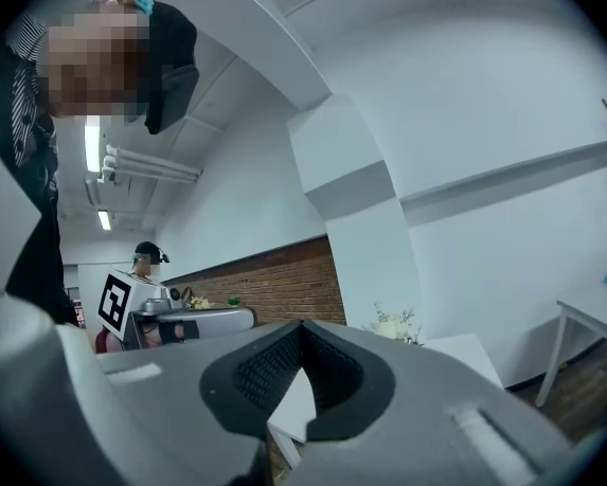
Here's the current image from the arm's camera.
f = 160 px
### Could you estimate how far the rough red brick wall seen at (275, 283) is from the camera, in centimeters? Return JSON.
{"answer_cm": 135.7}

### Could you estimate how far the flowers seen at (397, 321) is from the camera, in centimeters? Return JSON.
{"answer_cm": 39.9}

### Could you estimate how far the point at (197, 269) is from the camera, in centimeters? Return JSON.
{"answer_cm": 193.4}

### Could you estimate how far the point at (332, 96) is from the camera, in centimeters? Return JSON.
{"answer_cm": 68.2}

